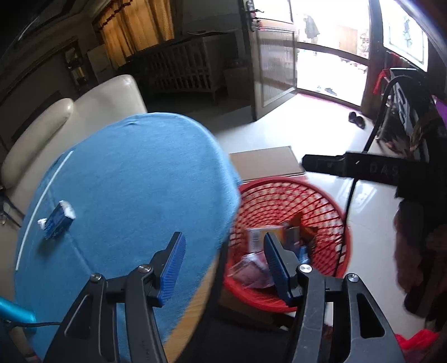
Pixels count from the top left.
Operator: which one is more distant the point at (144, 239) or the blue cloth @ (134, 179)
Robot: It's the blue cloth @ (134, 179).
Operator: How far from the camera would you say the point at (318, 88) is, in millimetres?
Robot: 1833 millimetres from the camera.
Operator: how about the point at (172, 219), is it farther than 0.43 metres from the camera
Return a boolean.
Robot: false
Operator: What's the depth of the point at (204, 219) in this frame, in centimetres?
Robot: Somewhere near 23.4 centimetres.
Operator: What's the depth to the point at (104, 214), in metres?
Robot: The camera is 0.268 metres from the point at (104, 214).
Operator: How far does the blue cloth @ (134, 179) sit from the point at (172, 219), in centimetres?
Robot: Approximately 14.3 centimetres.
